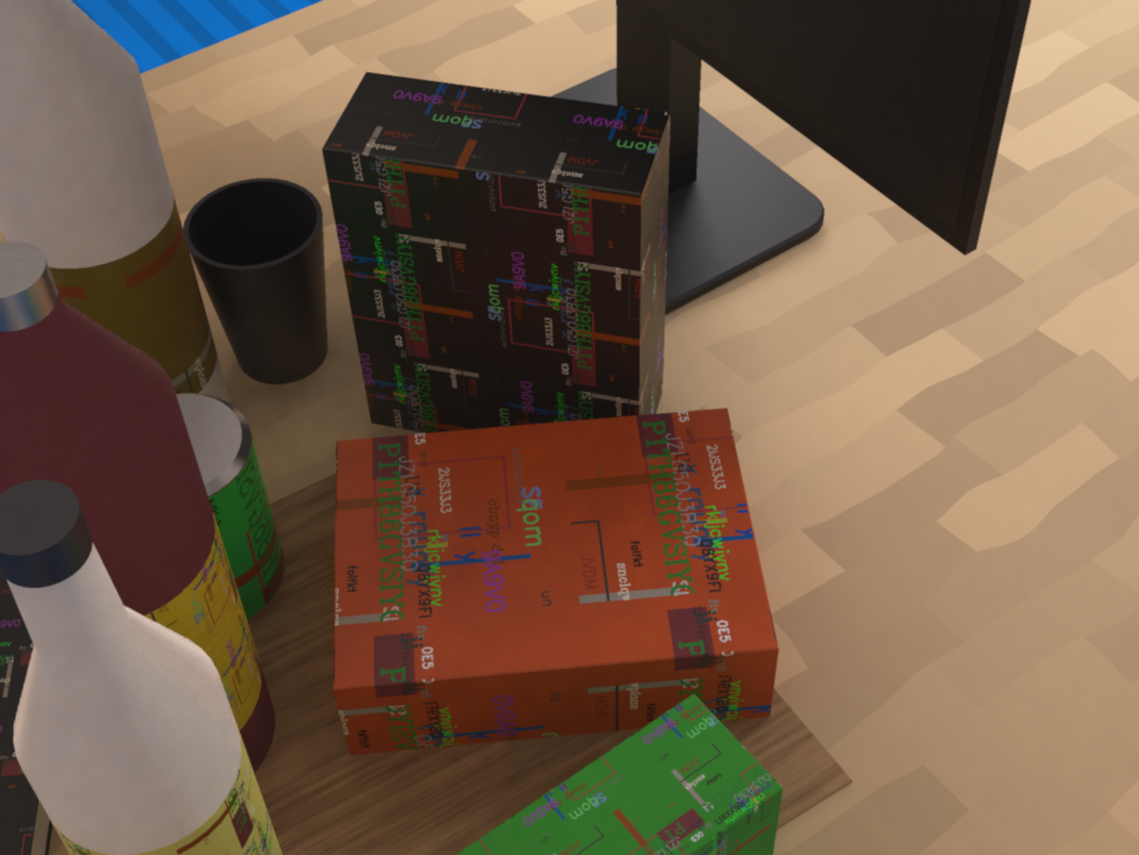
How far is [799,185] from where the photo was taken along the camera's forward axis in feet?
3.405

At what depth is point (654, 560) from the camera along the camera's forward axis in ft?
2.524

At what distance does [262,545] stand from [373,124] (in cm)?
22.0

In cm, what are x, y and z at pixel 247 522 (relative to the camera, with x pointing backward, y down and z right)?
(-77.9, 4.7, -16.0)

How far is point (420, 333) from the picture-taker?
33.47 inches

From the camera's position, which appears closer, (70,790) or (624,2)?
(70,790)

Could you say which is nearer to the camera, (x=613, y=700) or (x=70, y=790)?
(x=70, y=790)

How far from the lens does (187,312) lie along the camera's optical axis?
849 mm

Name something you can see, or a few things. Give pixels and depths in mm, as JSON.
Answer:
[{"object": "bottle", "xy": [119, 704], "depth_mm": 534}, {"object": "cup", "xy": [270, 294], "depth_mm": 877}]

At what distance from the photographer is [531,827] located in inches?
25.75

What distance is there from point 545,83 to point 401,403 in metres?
0.346

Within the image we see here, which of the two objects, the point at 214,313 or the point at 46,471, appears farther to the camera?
the point at 214,313

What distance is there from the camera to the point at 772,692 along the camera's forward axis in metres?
0.761

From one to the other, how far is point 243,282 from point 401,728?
0.270 meters

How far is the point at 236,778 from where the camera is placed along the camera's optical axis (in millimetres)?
596

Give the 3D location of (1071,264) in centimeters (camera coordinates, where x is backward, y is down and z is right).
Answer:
(-99.5, -10.3, 31.8)

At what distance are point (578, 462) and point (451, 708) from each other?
0.482ft

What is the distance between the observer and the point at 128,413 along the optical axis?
1.926 ft
